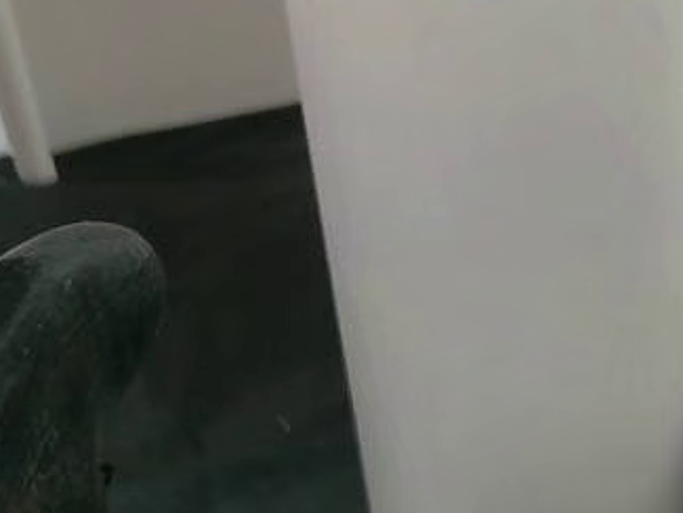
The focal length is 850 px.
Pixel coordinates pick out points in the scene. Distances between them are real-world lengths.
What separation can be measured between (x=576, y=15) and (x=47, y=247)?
0.054 meters

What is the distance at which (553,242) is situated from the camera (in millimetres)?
70

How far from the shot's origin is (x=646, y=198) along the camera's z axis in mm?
68

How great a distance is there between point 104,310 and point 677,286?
0.051m

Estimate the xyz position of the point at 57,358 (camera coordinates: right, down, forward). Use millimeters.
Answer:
(-24, 8, 72)

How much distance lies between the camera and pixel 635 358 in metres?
0.072

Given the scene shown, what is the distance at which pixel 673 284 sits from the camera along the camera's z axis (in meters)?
0.070

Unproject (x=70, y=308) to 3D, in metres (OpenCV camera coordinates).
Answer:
(-0.024, 0.004, 0.075)

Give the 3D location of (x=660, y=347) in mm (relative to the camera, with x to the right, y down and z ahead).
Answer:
(26, 7, 72)

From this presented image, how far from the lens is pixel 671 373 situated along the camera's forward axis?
72 mm

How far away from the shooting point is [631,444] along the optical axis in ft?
0.243

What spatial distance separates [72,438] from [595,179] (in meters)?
0.049

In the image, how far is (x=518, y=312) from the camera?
7.7 cm

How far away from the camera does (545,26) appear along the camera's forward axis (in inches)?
2.56

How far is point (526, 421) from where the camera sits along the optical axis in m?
0.078
